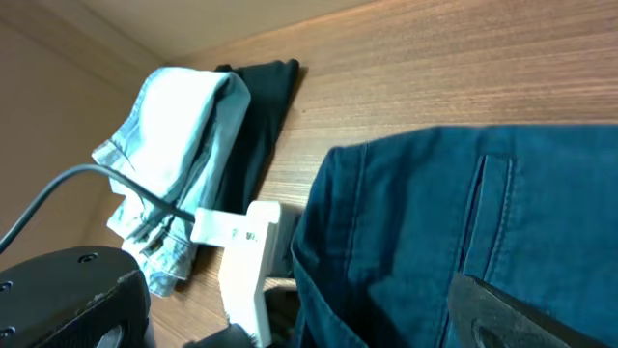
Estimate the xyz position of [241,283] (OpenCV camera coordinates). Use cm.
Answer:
(-3.6, 6.2, 17.6)

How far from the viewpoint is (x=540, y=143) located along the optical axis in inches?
8.39

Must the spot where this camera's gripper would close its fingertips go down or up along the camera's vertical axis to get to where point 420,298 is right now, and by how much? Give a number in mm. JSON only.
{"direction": "down", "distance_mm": 55}

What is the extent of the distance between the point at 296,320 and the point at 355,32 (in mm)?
330

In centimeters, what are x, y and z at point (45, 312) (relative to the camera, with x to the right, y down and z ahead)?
(-8.5, 4.6, 10.2)

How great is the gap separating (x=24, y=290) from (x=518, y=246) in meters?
0.255

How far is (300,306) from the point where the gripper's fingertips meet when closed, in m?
0.105

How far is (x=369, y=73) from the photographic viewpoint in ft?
1.123

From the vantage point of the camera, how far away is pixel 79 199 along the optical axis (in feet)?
2.123

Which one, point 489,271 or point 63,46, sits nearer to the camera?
point 489,271

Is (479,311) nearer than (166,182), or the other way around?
(479,311)

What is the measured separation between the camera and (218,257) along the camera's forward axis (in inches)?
14.75

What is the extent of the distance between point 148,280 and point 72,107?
0.461 m

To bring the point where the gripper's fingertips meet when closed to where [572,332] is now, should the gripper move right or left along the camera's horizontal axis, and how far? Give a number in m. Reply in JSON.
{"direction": "right", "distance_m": 0.052}

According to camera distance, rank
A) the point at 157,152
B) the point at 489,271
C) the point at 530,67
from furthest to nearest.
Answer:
the point at 157,152, the point at 530,67, the point at 489,271

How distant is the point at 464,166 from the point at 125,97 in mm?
710

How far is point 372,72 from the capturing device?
13.41 inches

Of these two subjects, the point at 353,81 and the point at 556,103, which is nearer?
the point at 556,103

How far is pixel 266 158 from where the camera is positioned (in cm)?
38.2

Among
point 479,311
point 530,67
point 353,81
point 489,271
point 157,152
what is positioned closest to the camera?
point 479,311

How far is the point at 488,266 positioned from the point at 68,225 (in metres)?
0.747

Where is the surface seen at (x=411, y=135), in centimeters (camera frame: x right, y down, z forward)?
(9.1, -3.2, 26.7)

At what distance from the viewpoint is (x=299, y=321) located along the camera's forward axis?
0.180 meters

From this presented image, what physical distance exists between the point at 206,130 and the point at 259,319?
0.268 meters

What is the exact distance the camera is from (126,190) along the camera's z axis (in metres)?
0.444

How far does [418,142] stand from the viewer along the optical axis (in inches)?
10.40

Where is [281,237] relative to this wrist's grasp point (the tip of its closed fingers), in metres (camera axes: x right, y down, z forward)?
(-0.014, 0.002, 0.088)
